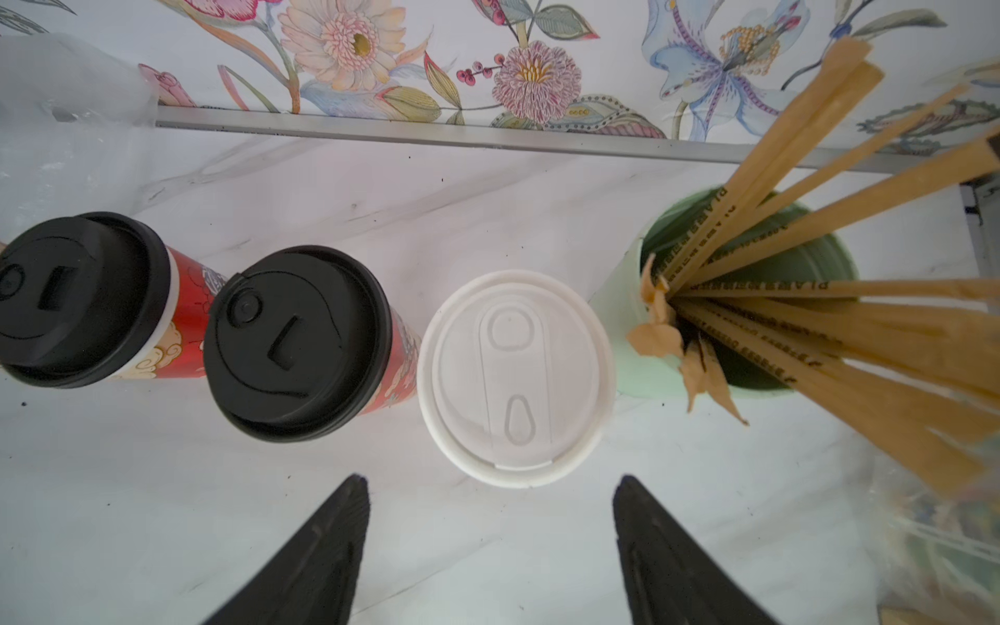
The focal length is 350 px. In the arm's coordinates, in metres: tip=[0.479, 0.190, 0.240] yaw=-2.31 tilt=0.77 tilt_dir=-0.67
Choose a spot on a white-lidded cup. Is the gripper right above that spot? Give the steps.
White-lidded cup: pixel (516, 373)
Going straight down, the gripper lands at: (498, 473)
Offset right in the image ≈ 0.007 m
Offset up in the image ≈ 0.036 m
Image right, in the arm's axes = (cos(yaw), sin(yaw)) = (cos(-2.31), sin(-2.31)) = (-0.674, -0.739)
Image up, in the arm's axes = (-sin(yaw), cos(yaw)) = (0.739, -0.674)
Move = offset right · image right + offset up · image up = 0.007 · (-0.674, -0.739) + 0.036 · (0.739, -0.674) = (0.022, -0.029) m
Goal = tip + move = (0.479, 0.190) + (0.022, -0.029) = (0.501, 0.161) m
Length of the move = √(0.022² + (-0.029)²) = 0.036 m
Lined up (within 0.02 m)? 0.036 ≥ 0.02, so no
